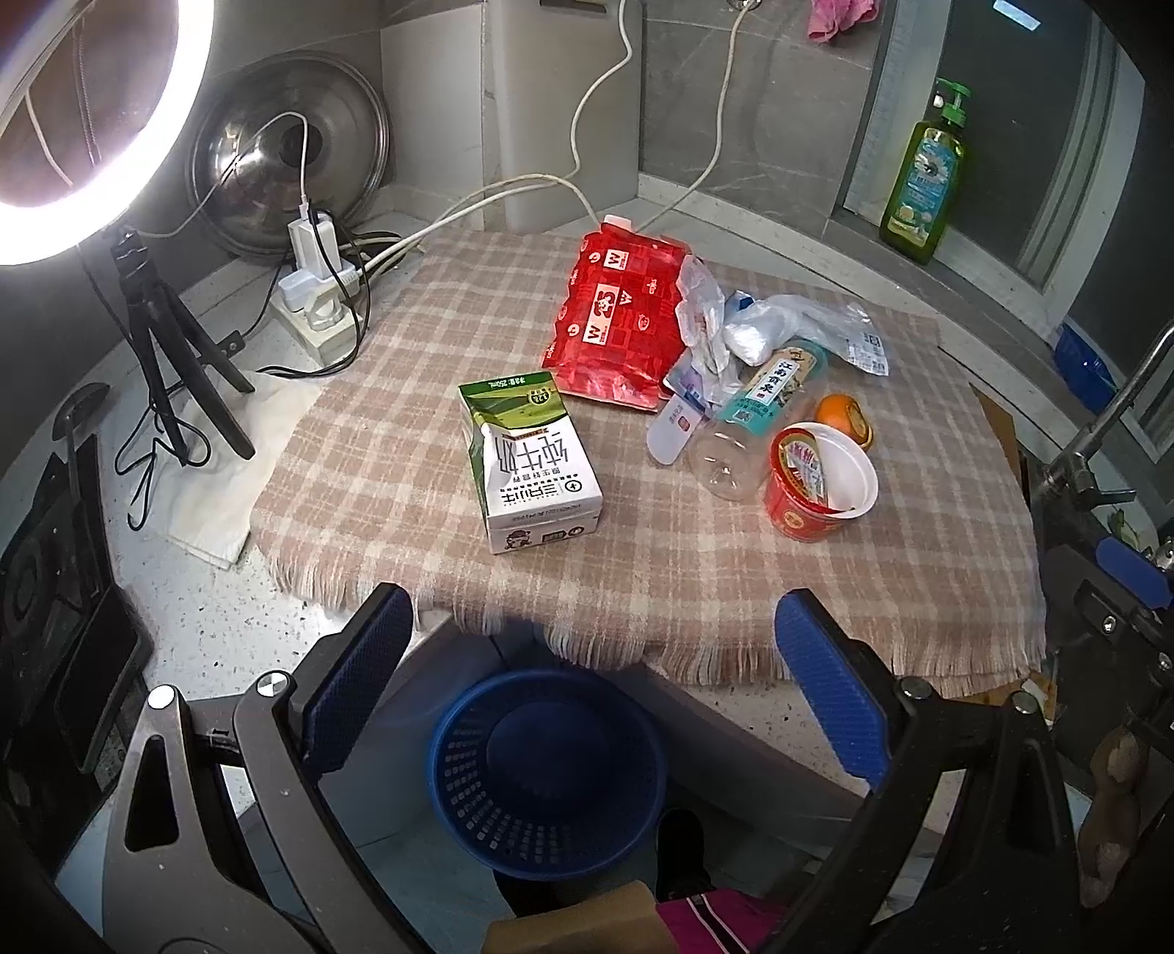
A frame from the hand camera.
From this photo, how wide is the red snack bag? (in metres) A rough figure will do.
0.10
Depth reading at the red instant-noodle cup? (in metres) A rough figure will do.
0.28
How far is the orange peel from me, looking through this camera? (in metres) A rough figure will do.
0.29
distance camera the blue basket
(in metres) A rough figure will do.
0.57
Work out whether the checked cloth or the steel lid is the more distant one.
steel lid
